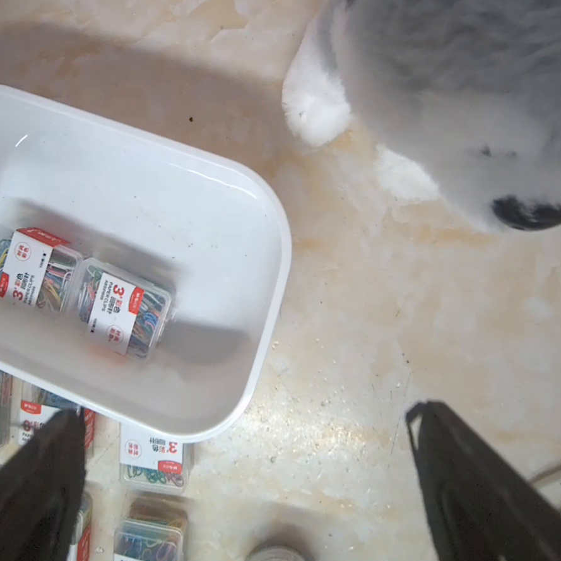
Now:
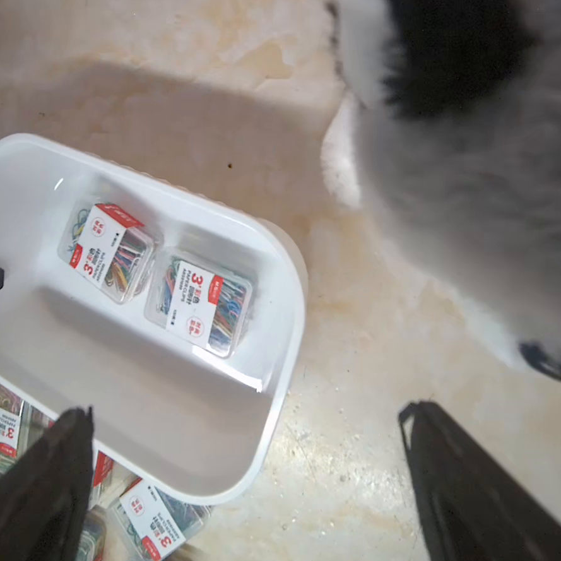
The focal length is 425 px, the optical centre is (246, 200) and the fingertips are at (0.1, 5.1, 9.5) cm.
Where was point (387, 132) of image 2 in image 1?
out of view
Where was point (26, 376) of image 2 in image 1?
out of view
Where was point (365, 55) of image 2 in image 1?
out of view
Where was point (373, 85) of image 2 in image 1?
out of view
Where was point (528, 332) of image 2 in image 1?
[502, 186]
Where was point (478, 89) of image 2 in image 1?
out of view
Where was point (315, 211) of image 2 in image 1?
[279, 156]
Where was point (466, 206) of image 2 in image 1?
[466, 45]
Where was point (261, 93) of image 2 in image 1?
[217, 44]
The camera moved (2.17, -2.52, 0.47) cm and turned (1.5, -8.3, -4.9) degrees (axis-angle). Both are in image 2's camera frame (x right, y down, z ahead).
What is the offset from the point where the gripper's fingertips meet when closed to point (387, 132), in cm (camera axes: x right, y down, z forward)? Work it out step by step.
In image 1: out of view, so can't triangulate
Estimated depth: about 9.2 cm
Right of the camera = (x - centre x) * depth / focal length = (387 - 246) * 9.2 / 425 = 3.1 cm
Down from the camera = (y - centre y) * depth / focal length = (132 - 200) * 9.2 / 425 = -1.5 cm
Offset = (right, down, depth) - fingertips = (3.1, -1.5, 9.2) - (0.1, 5.1, 9.5) = (3.0, -6.6, -0.3) cm
Between the fingers? no
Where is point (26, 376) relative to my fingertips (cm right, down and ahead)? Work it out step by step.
In image 1: out of view, so can't triangulate
Estimated depth: about 29.8 cm
Right of the camera: about -15.5 cm
Down from the camera: about 11.6 cm
Offset = (right, down, depth) - fingertips = (-15.5, 11.6, 29.8) - (0.1, 5.1, 9.5) = (-15.6, 6.5, 20.3) cm
Between the fingers? no
